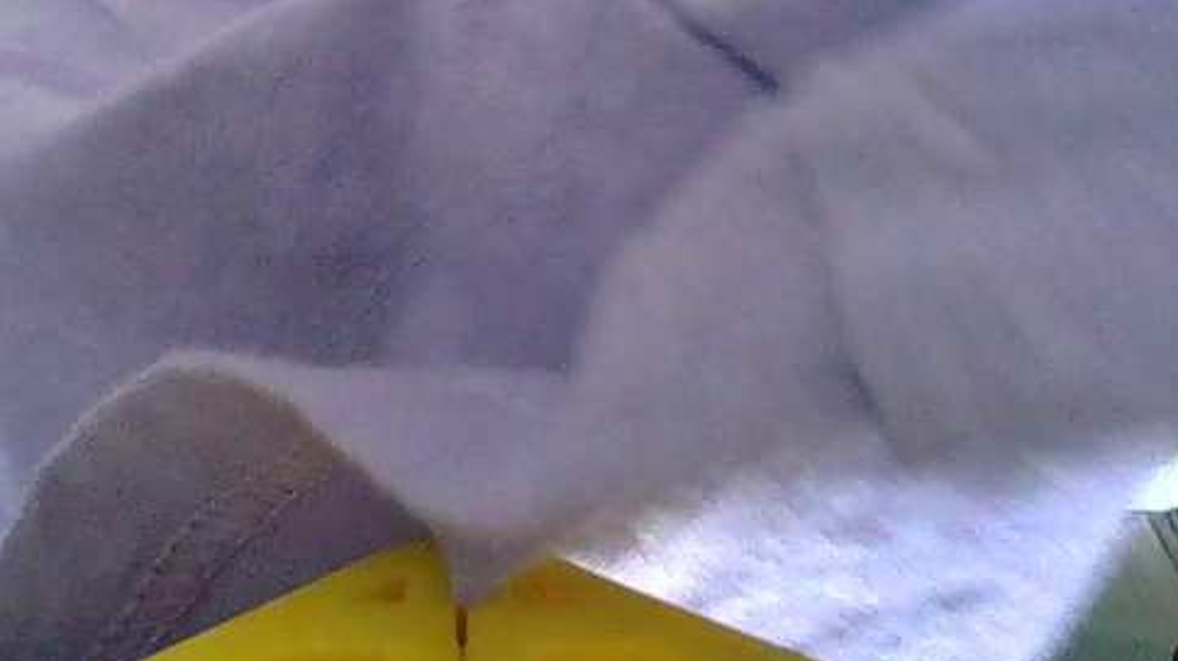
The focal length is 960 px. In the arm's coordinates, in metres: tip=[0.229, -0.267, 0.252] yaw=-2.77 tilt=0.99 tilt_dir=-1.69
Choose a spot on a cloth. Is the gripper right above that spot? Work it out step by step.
Cloth: at (737, 228)
Going straight down, the gripper lands at: (462, 592)
Error right in the picture ≈ 0.007 m
Error up in the picture ≈ 0.028 m
Picture right, in the arm's axes = (cos(yaw), sin(yaw)) = (cos(-2.77), sin(-2.77)) = (-0.932, -0.363)
Picture up, in the arm's axes = (-sin(yaw), cos(yaw)) = (0.363, -0.932)
Move = error right × picture right + error up × picture up = 0.007 × (-0.932, -0.363) + 0.028 × (0.363, -0.932) = (0.004, -0.029) m
New position = tip + move = (0.229, -0.267) + (0.004, -0.029) = (0.233, -0.296) m
Length of the move = √(0.004² + (-0.029)²) = 0.029 m
Lined up (within 0.02 m)? 0.029 ≥ 0.02, so no
